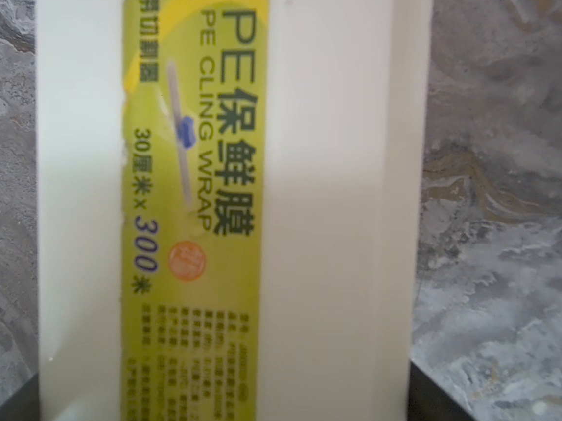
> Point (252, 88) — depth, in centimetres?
5.9
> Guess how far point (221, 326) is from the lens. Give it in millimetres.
65
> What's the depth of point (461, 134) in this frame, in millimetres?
144
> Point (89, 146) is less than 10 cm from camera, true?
yes
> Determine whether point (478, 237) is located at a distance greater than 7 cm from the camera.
yes
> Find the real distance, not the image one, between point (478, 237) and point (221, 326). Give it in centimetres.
12.4
